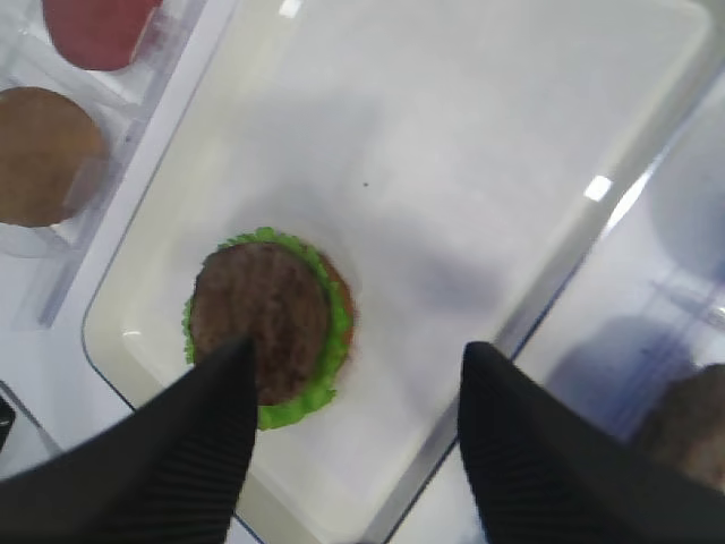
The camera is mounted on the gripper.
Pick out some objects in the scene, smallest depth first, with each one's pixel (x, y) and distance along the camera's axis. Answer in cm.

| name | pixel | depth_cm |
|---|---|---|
| brown burger patty | [684, 432] | 20.0 |
| white tray | [442, 156] | 30.6 |
| brown burger patty | [263, 292] | 30.6 |
| red tomato slice | [105, 35] | 36.6 |
| brown burger patty | [47, 138] | 36.9 |
| clear plastic container | [122, 102] | 41.1 |

